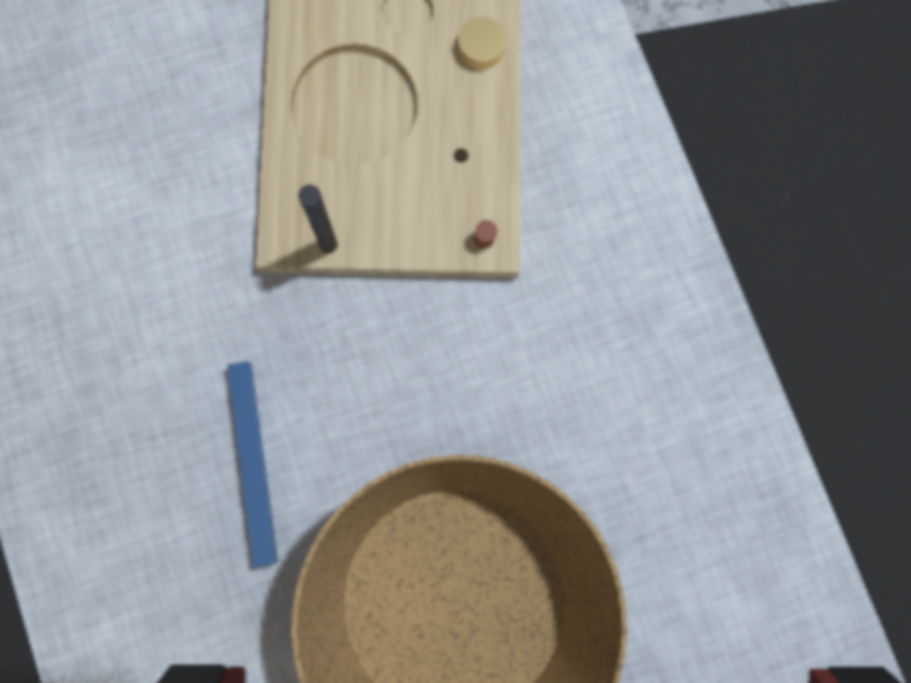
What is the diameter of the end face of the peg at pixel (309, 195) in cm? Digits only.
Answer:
0.7
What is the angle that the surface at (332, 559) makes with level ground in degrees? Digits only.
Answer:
76
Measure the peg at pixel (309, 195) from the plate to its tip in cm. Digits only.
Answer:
5.9
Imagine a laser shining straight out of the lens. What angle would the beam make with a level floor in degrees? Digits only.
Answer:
81
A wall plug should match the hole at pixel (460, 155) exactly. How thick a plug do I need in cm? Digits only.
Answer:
0.6
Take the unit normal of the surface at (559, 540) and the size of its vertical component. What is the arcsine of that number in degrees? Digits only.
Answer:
15
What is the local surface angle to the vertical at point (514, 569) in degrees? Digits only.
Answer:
90
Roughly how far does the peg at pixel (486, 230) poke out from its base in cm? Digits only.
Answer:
1.1
